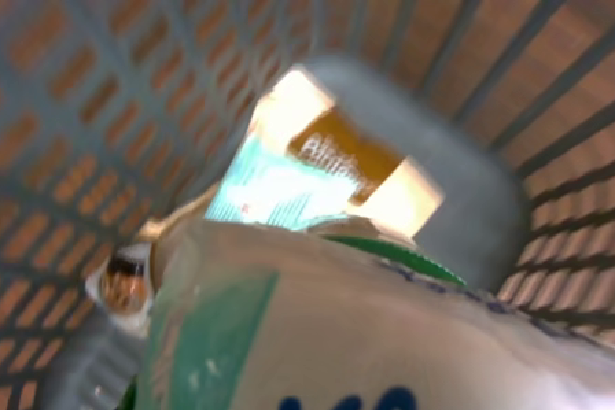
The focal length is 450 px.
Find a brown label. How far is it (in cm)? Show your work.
Pixel: (328, 146)
Edges: (308, 125), (380, 182)
Apparent span = sqrt((380 - 308)^2 + (182 - 125)^2) = 92 px
True span ≈ 6.6 cm
Distance from the camera = focal length * true span / apparent span = 450 * 6.6 / 92 = 32.3 cm
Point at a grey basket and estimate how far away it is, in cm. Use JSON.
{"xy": [76, 100], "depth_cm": 18.4}
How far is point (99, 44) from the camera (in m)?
0.177
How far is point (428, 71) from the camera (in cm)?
31.5
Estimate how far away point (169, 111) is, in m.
0.240
